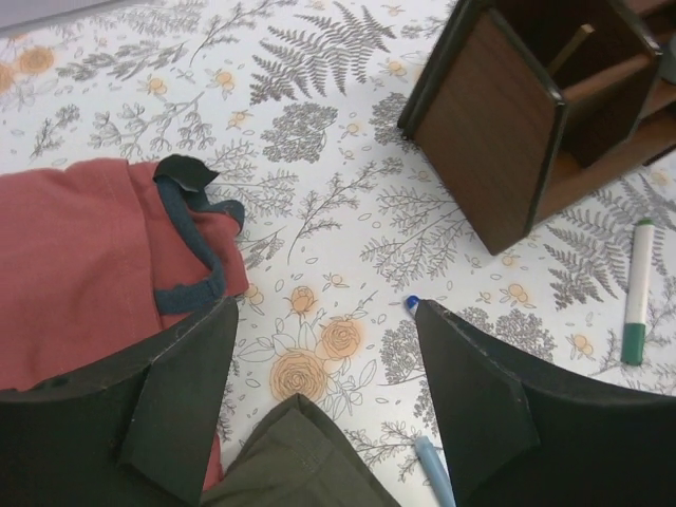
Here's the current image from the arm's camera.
[request] What distance is the white pen at (637, 290) from the camera at?
A. 0.55 m
B. 0.19 m
C. 0.93 m
D. 0.32 m
[reply] D.
[request] How far off is the organiser at (496, 137) from whoever took this picture?
A. 0.18 m
B. 0.26 m
[reply] B.
[request] Distance of the olive cloth at (301, 454) from the lens?
A. 0.12 m
B. 0.24 m
[reply] B.
[request] Roughly how far is the blue pen at (431, 473) from the olive cloth at (301, 454) in the actual scene?
A. 0.05 m
B. 0.03 m
C. 0.09 m
[reply] C.
[request] What's the straight distance from the point at (638, 250) over to the organiser at (496, 137)?
A. 0.18 m
B. 0.26 m
[reply] A.
[request] What's the depth to the point at (479, 407)?
A. 0.09 m
B. 0.01 m
C. 0.05 m
D. 0.02 m
[reply] A.
